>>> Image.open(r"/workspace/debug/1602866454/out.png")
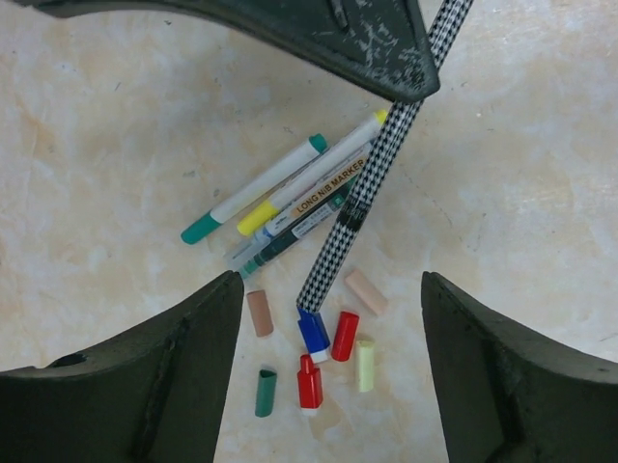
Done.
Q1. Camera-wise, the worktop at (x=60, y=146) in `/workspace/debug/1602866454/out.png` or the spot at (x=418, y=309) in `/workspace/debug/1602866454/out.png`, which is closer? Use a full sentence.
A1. Weighing the worktop at (x=60, y=146) in `/workspace/debug/1602866454/out.png` against the spot at (x=418, y=309) in `/workspace/debug/1602866454/out.png` for camera distance, the nearer is the spot at (x=418, y=309) in `/workspace/debug/1602866454/out.png`.

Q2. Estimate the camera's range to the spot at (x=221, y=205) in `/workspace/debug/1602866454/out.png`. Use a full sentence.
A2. The picture puts the spot at (x=221, y=205) in `/workspace/debug/1602866454/out.png` at a depth of 286 millimeters.

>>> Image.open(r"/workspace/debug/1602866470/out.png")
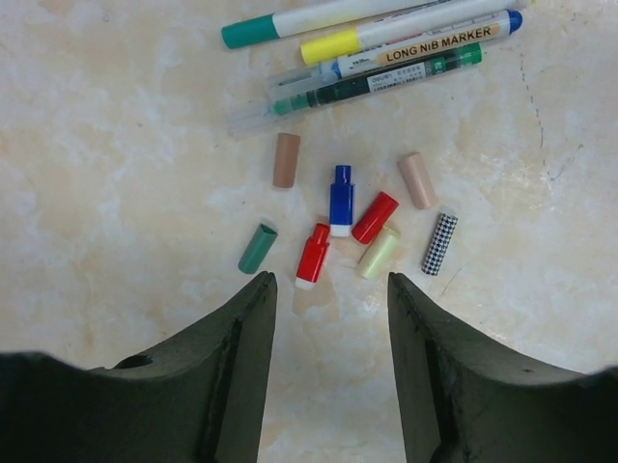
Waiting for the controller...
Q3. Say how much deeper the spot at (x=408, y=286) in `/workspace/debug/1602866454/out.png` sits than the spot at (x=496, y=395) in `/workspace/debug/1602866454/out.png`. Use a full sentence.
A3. Compared with the spot at (x=496, y=395) in `/workspace/debug/1602866454/out.png`, the spot at (x=408, y=286) in `/workspace/debug/1602866454/out.png` is farther from the lens by 177 millimeters.

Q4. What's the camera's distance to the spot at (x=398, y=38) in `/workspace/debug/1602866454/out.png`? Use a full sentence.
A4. The spot at (x=398, y=38) in `/workspace/debug/1602866454/out.png` has a depth from the camera of 125 millimeters.

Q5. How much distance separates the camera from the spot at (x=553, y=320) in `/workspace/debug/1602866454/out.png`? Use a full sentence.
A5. In camera coordinates, the spot at (x=553, y=320) in `/workspace/debug/1602866454/out.png` has a depth of 228 millimeters.

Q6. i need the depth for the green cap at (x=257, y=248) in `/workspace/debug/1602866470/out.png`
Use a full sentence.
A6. From the look of it, the green cap at (x=257, y=248) in `/workspace/debug/1602866470/out.png` is 253 millimeters from the camera.

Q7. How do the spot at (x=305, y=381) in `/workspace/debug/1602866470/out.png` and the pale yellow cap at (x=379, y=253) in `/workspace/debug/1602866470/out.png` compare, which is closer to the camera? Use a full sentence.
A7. The spot at (x=305, y=381) in `/workspace/debug/1602866470/out.png` and the pale yellow cap at (x=379, y=253) in `/workspace/debug/1602866470/out.png` differ in depth, and the closer of them is the pale yellow cap at (x=379, y=253) in `/workspace/debug/1602866470/out.png`.

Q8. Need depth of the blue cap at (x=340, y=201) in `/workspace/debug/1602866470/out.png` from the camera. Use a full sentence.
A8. The z-distance from the camera to the blue cap at (x=340, y=201) in `/workspace/debug/1602866470/out.png` is 232 millimeters.

